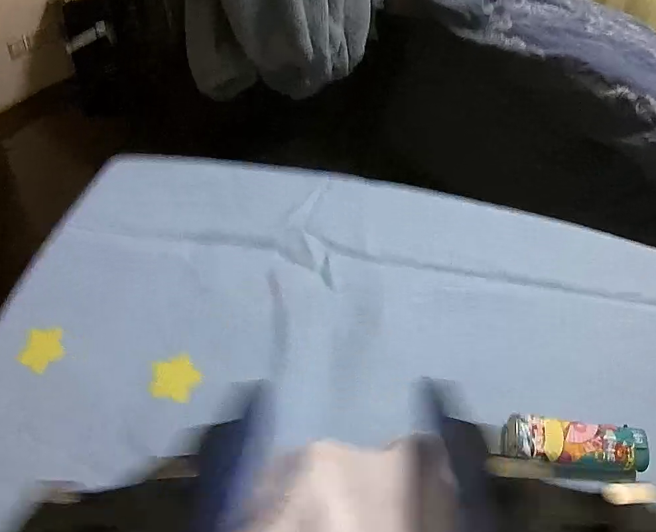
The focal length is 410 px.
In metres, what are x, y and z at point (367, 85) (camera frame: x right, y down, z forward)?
(0.073, -0.351, 0.730)

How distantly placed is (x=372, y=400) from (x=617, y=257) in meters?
0.212

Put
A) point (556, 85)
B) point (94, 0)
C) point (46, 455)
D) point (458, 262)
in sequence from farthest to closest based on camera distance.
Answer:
point (94, 0), point (556, 85), point (458, 262), point (46, 455)

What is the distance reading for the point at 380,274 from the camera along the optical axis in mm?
211

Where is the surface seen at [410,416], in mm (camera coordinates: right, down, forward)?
(35, 63, 161)

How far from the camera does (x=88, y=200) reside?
242 mm

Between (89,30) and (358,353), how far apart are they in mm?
1561

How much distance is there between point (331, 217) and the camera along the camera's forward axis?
0.238 metres

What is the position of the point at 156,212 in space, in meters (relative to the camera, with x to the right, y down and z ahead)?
(-0.106, -0.034, 0.235)

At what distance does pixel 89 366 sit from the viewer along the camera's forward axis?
0.164m

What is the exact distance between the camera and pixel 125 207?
0.237 metres

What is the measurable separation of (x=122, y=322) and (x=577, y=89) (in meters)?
0.577

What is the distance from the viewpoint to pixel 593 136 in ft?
1.477

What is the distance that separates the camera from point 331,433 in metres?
0.154

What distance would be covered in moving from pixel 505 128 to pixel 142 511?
0.646m

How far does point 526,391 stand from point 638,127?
0.456m

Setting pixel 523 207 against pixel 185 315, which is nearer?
pixel 185 315

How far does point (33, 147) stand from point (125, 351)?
1620 mm

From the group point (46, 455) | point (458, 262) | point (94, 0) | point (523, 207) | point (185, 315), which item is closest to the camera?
point (46, 455)

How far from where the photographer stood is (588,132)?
45.5cm

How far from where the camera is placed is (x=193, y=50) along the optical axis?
46.8 cm

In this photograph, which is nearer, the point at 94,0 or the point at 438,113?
the point at 438,113

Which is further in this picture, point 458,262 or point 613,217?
point 613,217
